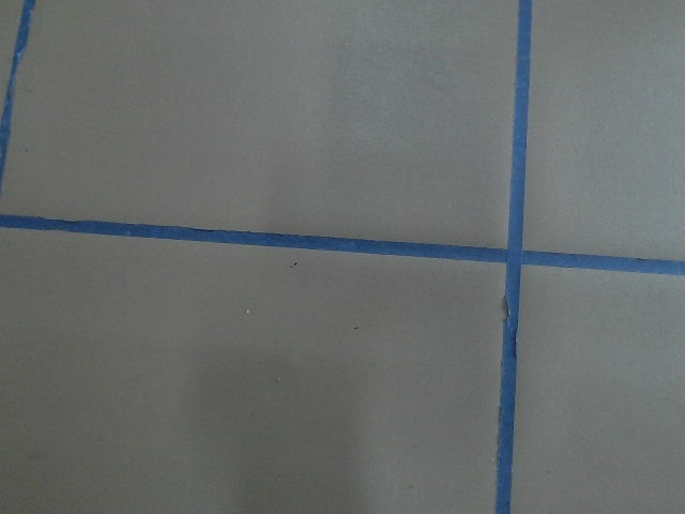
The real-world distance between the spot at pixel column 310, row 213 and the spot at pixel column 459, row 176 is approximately 11.4 cm.
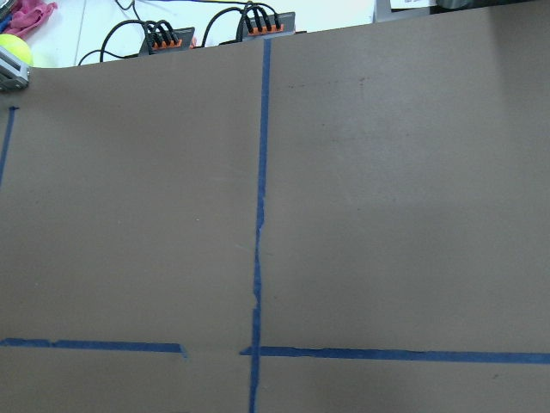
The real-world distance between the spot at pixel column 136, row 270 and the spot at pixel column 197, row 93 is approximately 24.8 cm.
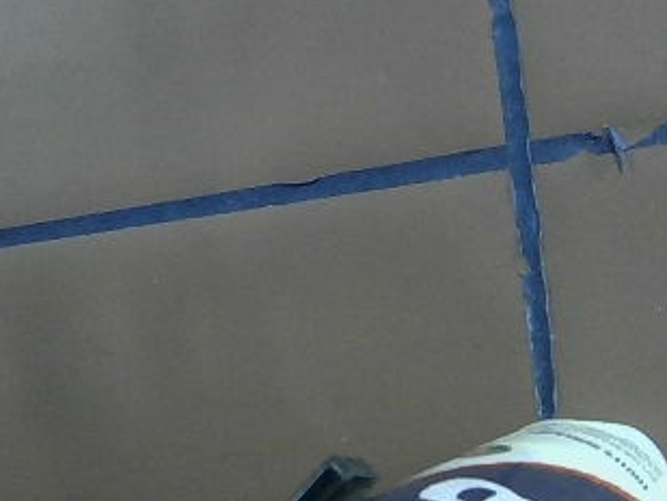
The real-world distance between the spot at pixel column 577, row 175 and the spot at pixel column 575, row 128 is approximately 1.9 cm.
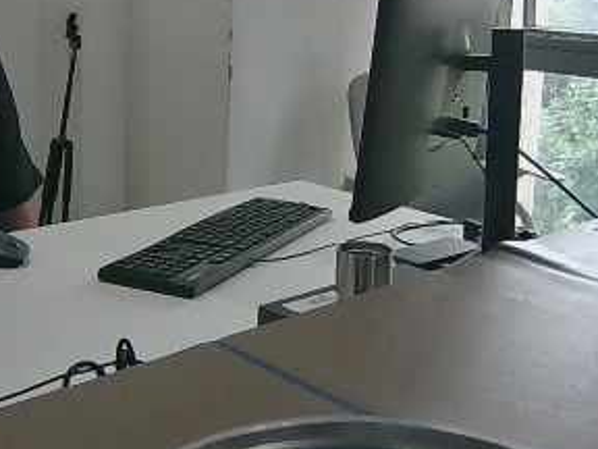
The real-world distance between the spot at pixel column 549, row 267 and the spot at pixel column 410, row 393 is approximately 37.5 cm.
